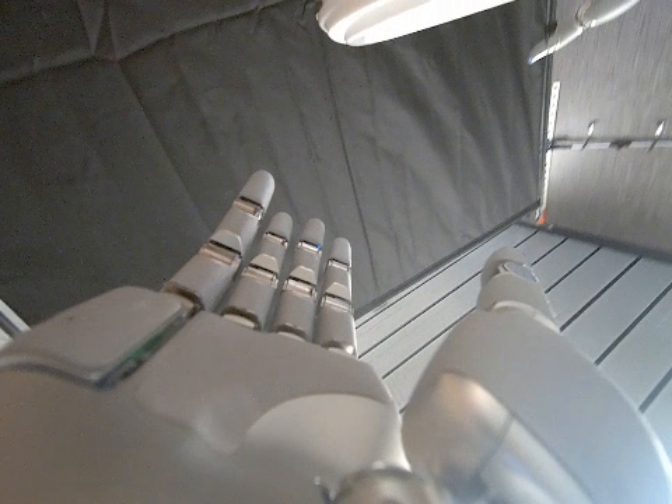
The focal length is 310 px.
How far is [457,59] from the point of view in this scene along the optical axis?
2.849 feet

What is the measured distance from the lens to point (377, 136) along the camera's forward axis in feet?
2.707

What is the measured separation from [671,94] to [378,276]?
3.985ft

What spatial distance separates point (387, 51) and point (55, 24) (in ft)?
2.093

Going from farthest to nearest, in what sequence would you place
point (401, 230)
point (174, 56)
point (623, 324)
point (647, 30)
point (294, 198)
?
point (623, 324) → point (647, 30) → point (401, 230) → point (294, 198) → point (174, 56)

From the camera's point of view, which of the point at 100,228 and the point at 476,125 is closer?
the point at 100,228

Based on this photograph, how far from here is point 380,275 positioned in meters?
0.986

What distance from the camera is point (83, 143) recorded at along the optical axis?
0.547m

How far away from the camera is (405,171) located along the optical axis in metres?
0.905

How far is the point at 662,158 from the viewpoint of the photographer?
49.04 inches

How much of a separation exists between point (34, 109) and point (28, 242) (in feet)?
0.704

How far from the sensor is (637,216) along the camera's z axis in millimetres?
1396

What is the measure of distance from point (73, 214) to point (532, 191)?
1408mm

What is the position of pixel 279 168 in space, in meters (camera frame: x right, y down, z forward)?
(-0.133, -0.178, 0.728)

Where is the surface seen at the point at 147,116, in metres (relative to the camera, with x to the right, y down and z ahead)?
(-0.351, -0.232, 0.579)

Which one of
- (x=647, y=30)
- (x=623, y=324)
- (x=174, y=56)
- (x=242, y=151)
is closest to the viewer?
(x=174, y=56)

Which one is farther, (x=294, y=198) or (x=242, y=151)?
(x=294, y=198)

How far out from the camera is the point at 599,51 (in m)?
1.247

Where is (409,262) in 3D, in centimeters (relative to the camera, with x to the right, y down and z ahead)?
(24.1, 3.4, 103.2)

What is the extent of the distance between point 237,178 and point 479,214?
84.2cm

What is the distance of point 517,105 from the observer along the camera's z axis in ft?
3.402

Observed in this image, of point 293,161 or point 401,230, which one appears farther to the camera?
point 401,230

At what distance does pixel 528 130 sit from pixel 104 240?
1.273 metres
